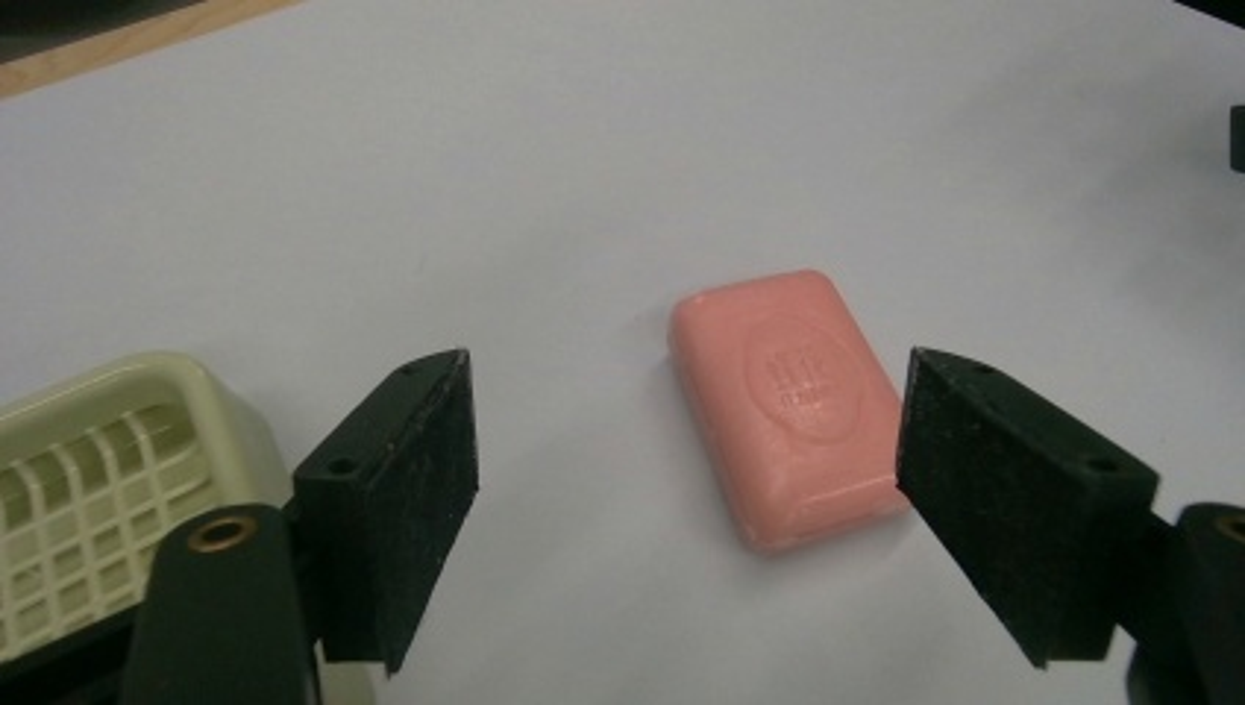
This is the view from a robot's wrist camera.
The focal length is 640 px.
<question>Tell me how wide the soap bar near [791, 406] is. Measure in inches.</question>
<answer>Around 2 inches.</answer>
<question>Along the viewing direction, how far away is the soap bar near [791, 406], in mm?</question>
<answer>Around 171 millimeters.</answer>
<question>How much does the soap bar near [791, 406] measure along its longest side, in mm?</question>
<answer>Around 76 millimeters.</answer>
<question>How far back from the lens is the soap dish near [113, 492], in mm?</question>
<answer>Around 167 millimeters.</answer>
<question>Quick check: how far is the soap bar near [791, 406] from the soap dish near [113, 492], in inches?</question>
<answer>Around 7 inches.</answer>
